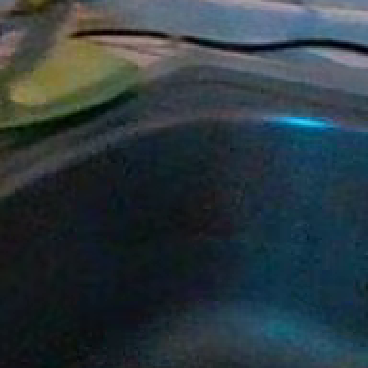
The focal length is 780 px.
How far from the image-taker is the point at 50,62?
523 mm

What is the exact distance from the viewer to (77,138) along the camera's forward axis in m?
0.457

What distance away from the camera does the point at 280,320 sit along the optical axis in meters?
0.536

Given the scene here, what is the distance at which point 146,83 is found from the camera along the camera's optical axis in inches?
21.17

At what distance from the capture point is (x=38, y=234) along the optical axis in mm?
420

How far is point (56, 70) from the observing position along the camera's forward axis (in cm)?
51.9

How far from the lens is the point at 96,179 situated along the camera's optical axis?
0.453 meters

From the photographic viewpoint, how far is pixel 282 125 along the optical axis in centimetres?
50.0

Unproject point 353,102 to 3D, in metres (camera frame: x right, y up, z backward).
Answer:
(0.106, 0.052, -0.513)

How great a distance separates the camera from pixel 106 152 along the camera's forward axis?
459mm

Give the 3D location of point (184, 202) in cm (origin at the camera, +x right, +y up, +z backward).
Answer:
(-0.1, -1.1, -50.3)

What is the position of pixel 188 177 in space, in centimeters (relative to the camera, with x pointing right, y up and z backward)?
(0.1, 0.5, -49.9)
